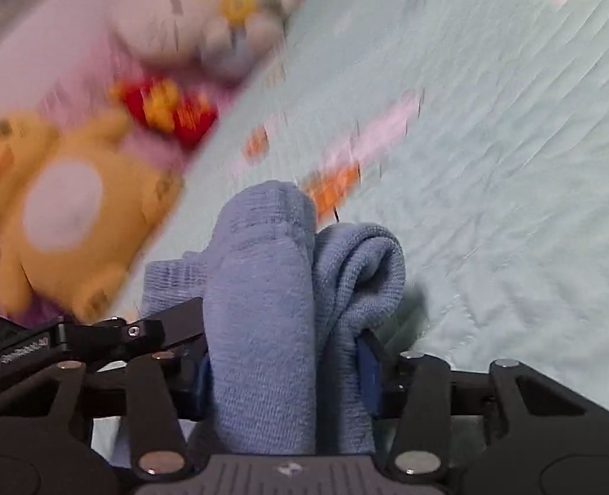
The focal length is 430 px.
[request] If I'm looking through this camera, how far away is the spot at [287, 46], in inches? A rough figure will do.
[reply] 41 inches.
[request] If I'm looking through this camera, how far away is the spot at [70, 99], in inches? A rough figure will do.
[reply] 48 inches.
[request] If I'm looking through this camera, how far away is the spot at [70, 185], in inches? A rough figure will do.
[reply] 35 inches.
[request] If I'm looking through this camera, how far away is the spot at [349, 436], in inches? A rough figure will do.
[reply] 5 inches.
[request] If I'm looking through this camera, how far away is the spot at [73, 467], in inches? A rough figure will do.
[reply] 2 inches.
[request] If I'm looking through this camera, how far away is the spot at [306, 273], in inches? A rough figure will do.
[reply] 5 inches.
